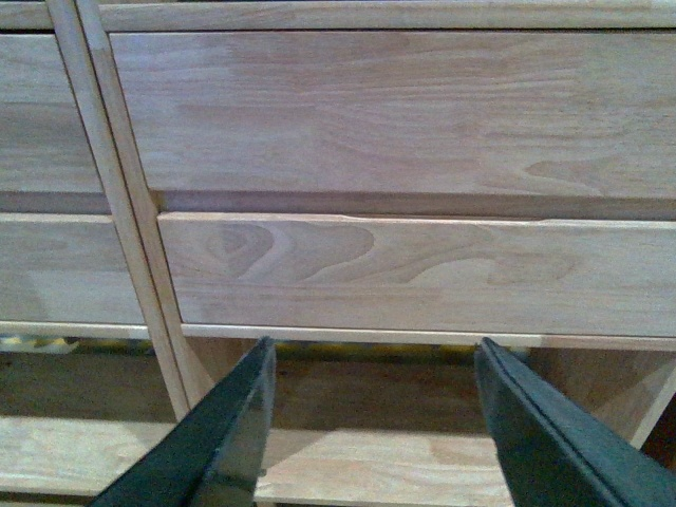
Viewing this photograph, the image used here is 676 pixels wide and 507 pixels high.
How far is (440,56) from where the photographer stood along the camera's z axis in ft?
1.026

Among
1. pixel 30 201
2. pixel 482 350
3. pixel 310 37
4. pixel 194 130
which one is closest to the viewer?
pixel 482 350

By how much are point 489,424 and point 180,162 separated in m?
0.350

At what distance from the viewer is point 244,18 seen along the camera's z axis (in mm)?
305

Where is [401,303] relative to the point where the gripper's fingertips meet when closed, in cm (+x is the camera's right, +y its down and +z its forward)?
(5.9, 2.5, 34.4)

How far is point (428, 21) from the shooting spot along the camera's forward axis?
30.0 centimetres

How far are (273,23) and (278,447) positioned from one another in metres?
0.650

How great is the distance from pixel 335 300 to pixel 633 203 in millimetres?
295

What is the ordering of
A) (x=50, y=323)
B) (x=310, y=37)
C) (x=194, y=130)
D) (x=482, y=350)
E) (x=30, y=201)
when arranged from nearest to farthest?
(x=482, y=350) < (x=310, y=37) < (x=194, y=130) < (x=30, y=201) < (x=50, y=323)

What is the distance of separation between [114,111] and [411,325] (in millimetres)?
350

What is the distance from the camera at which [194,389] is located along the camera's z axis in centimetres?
53.6

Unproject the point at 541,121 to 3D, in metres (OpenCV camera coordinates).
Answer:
(0.164, -0.110, 0.336)

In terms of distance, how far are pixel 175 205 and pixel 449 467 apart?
0.584m

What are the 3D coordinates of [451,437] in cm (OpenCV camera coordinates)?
(19.6, 31.0, 72.2)

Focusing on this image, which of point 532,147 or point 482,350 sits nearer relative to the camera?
point 482,350

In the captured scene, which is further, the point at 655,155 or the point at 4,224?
the point at 4,224

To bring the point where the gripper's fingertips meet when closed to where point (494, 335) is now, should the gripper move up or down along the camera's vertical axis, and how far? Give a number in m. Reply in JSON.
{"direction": "down", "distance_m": 0.062}

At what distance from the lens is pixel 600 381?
618 mm

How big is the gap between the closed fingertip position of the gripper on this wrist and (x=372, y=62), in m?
0.276

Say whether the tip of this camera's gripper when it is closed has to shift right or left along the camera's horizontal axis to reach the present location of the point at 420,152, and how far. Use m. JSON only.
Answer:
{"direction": "right", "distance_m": 0.062}

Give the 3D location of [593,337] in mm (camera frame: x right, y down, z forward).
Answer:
(277, 86, 453)

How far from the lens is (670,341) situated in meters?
0.450

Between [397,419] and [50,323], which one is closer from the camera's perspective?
[50,323]

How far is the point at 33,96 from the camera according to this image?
1.140 ft

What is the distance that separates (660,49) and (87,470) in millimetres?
916

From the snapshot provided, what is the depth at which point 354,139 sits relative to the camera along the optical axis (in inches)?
13.82

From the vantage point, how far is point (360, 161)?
36.2 centimetres
